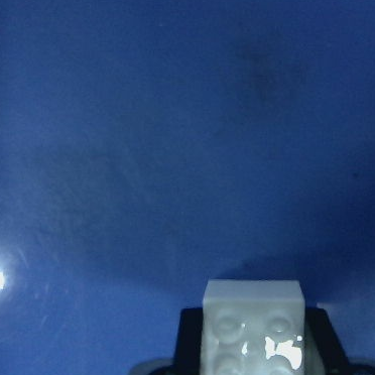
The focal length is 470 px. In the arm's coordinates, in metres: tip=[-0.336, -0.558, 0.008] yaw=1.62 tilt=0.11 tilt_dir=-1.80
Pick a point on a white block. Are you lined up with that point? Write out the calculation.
White block: at (255, 335)
Where the gripper would land: (257, 332)
Error right in the image ≈ 0.000 m
Error up in the image ≈ 0.006 m
Image right, in the arm's axes = (cos(yaw), sin(yaw)) = (cos(1.62), sin(1.62)) = (-0.049, 0.999)
Image up, in the arm's axes = (-sin(yaw), cos(yaw)) = (-0.999, -0.049)
Move = error right × image right + error up × image up = 0.000 × (-0.049, 0.999) + 0.006 × (-0.999, -0.049) = (-0.006, 0.000) m
New position = tip + move = (-0.336, -0.558) + (-0.006, 0.000) = (-0.342, -0.558) m
Distance to move = √((-0.006)² + 0.000²) = 0.006 m
Lined up (within 0.02 m)? 0.006 < 0.02, so yes
